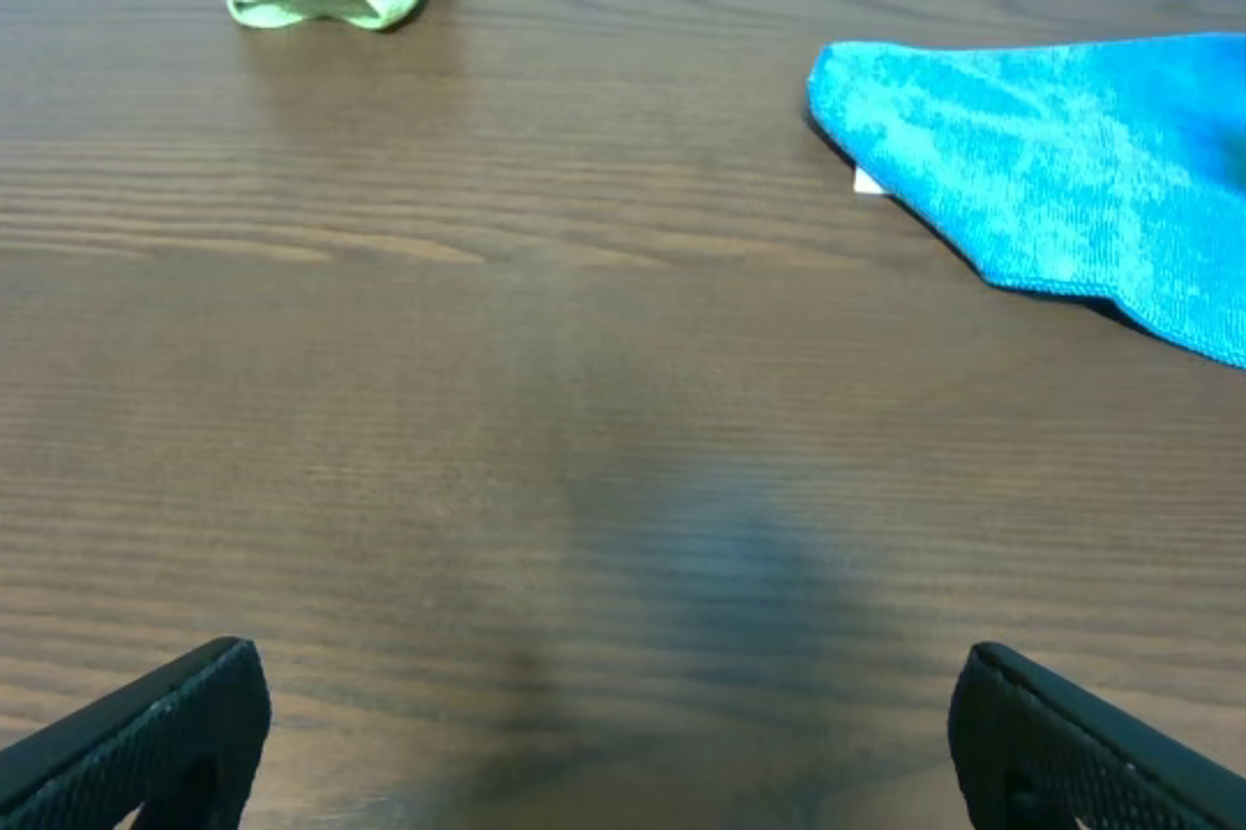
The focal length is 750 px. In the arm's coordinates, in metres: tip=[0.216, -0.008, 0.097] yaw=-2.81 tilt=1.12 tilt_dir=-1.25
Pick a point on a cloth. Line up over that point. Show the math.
Cloth: at (1113, 164)
Spot straight below the gripper: below the picture
Error right in the picture ≈ 0.234 m
Error up in the picture ≈ 0.267 m
Picture right, in the arm's axes = (cos(yaw), sin(yaw)) = (cos(-2.81), sin(-2.81)) = (-0.946, -0.326)
Picture up, in the arm's axes = (-sin(yaw), cos(yaw)) = (0.326, -0.946)
Move = error right * picture right + error up * picture up = 0.234 * (-0.946, -0.326) + 0.267 * (0.326, -0.946) = (-0.134, -0.329) m
Goal = tip + move = (0.216, -0.008) + (-0.134, -0.329) = (0.082, -0.337) m
Length of the move = sqrt((-0.134)^2 + (-0.329)^2) = 0.355 m
Lined up to begin with (within 0.02 m)? 0.355 >= 0.02, so no
